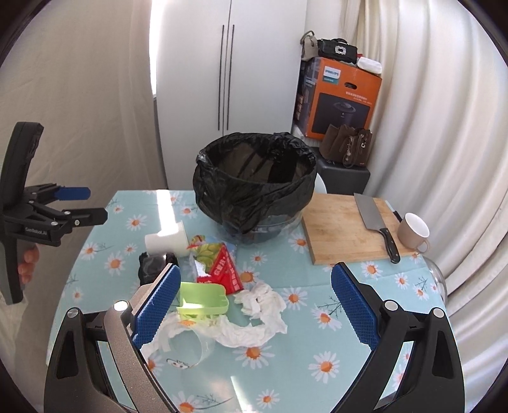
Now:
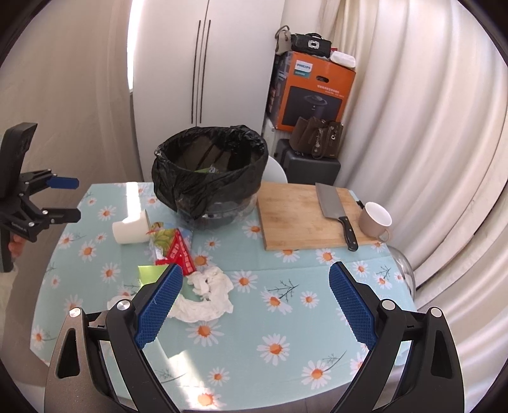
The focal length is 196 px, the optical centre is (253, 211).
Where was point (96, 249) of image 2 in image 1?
[125, 262]
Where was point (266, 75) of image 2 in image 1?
[293, 82]
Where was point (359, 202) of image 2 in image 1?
[395, 212]
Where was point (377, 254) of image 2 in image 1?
[415, 266]
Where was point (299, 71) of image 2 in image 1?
[328, 77]
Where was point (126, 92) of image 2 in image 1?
[149, 97]
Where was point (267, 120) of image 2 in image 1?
[295, 127]
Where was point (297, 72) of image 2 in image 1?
[326, 78]
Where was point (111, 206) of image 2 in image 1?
[141, 216]
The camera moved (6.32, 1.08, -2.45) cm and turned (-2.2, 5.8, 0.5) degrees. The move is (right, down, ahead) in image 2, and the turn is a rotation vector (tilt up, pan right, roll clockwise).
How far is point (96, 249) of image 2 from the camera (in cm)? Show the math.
In image 1: (125, 262)
Lens distortion: too large to triangulate
Depth by eye ≈ 36.3 cm
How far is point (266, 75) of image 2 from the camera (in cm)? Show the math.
In image 1: (293, 82)
Lens distortion: too large to triangulate
Depth by eye ≈ 112.2 cm
